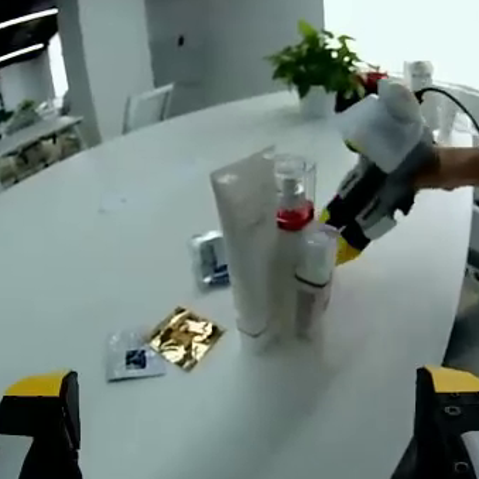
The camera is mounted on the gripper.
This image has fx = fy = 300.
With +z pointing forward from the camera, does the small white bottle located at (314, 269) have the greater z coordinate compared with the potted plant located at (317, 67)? no
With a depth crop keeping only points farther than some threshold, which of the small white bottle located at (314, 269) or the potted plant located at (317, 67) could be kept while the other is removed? the potted plant
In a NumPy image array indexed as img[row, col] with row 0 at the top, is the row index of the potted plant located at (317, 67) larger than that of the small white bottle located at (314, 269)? no
